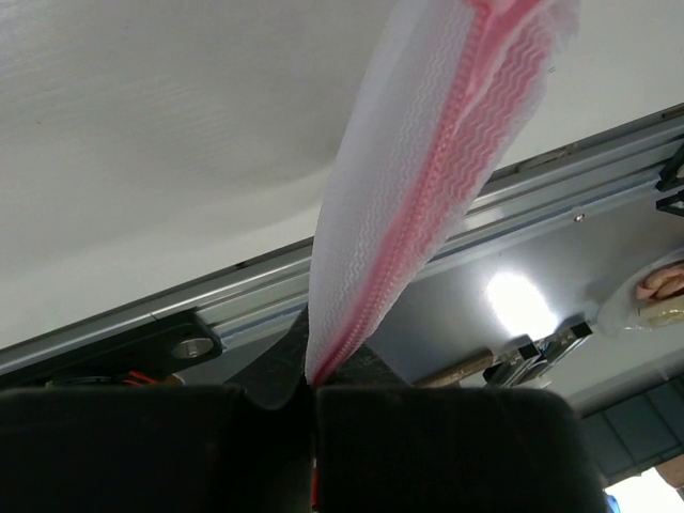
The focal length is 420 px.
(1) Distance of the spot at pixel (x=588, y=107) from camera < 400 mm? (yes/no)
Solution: yes
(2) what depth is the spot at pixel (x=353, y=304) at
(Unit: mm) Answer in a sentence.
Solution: The spot at pixel (x=353, y=304) appears at a camera distance of 96 mm.
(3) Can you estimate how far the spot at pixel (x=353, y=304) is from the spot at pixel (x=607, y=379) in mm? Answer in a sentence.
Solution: The straight-line distance between the spot at pixel (x=607, y=379) and the spot at pixel (x=353, y=304) is 2638 mm.
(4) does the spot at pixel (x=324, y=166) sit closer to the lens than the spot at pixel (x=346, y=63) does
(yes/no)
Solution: no
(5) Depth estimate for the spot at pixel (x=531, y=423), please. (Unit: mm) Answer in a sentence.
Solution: The spot at pixel (x=531, y=423) is at a depth of 32 mm.
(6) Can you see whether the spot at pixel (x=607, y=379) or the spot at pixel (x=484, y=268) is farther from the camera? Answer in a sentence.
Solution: Given the spot at pixel (x=607, y=379) and the spot at pixel (x=484, y=268), the farther one from the lens is the spot at pixel (x=607, y=379).
